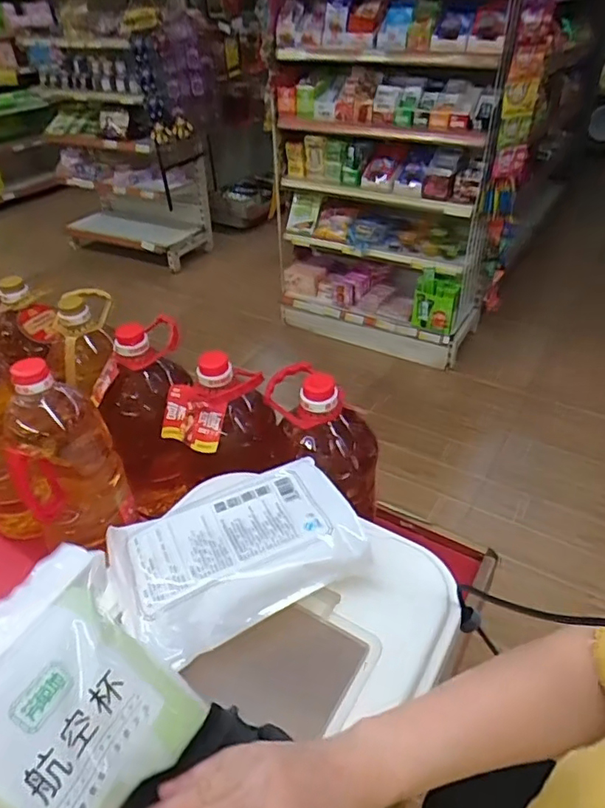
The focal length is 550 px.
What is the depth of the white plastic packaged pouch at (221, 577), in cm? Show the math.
Opposite edges: (108, 610), (333, 485)
Actual span ≈ 25.4 cm
Span in the image = sqrt((333 - 108)^2 + (610 - 485)^2) = 257 px
Distance = focal length * actual span / span in the image = 550 * 25.4 / 257 = 54.4 cm
